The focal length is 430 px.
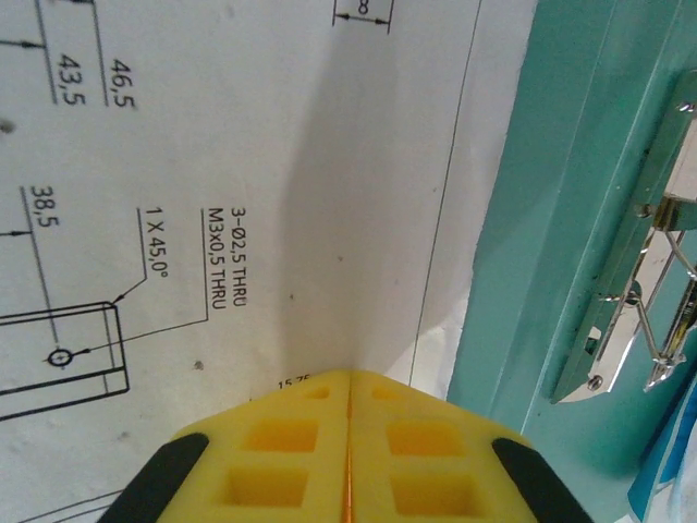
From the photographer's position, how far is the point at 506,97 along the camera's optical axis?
0.08m

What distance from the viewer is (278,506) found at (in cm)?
6.0

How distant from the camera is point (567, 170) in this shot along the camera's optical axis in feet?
0.30

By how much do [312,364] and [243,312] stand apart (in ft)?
0.07

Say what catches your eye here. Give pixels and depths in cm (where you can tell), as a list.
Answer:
- metal clip [636,283]
- printed sheet [272,163]: 6.4 cm

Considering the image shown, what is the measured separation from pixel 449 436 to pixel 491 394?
0.178 ft

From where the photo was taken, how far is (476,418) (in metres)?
0.07

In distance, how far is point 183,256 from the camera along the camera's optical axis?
0.209 ft

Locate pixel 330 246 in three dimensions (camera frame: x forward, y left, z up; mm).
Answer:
(75, 3, 2)

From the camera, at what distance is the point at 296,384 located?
0.08 metres

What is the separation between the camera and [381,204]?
76 millimetres

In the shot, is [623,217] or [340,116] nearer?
[340,116]

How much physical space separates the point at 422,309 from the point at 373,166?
1.40 inches

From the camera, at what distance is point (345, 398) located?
7.7 centimetres

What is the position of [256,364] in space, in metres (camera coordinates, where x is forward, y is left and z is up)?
(0.078, 0.017, -0.019)

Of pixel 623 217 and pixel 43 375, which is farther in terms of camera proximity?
pixel 623 217

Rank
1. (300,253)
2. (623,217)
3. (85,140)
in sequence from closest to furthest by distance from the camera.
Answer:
(85,140) → (300,253) → (623,217)

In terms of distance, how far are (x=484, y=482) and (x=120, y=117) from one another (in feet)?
0.21
